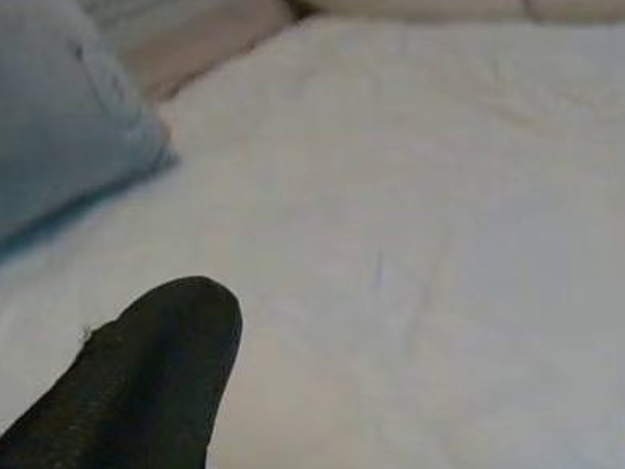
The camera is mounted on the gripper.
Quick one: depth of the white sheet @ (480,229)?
It's about 53.2cm away.
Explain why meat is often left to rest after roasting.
Resting lets the juices settle so that less runs out when the meat is cut.
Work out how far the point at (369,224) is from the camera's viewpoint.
Somewhere near 55.0cm.
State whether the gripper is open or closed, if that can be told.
Can't tell; only one finger is clearly visible.
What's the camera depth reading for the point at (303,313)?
44.7cm, roughly.
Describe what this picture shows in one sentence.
A dark, rounded gripper finger reaches in over a pale, slightly wrinkled fabric surface, with a blue-grey cushion at the upper left and beige padded shapes along the top.
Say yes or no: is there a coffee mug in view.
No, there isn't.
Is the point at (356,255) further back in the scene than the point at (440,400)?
Yes.
